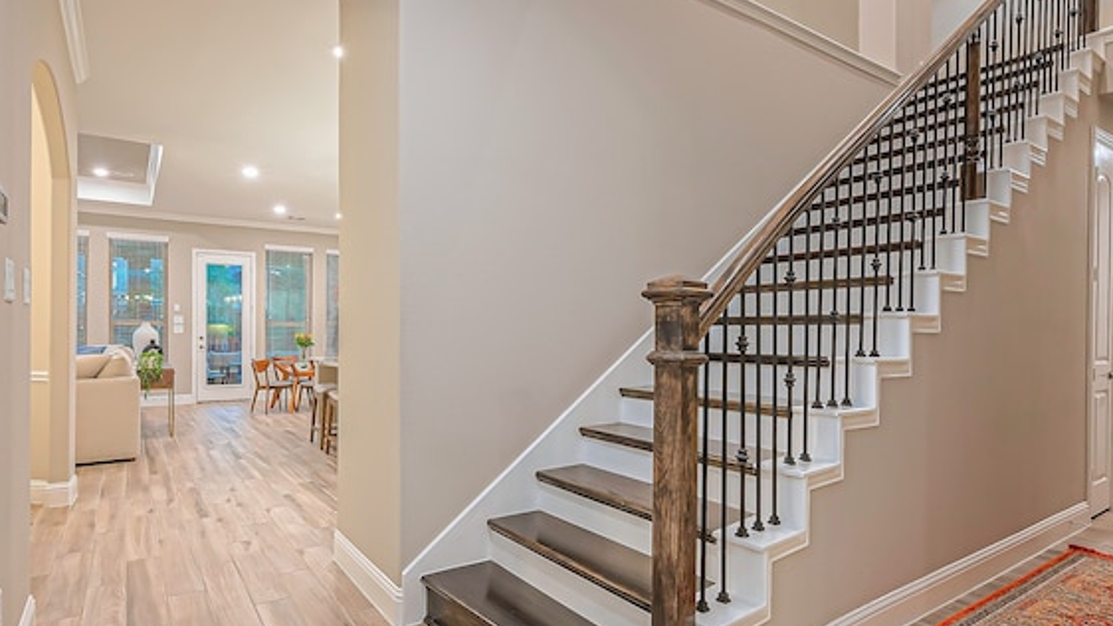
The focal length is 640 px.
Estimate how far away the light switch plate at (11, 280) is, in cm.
206.2
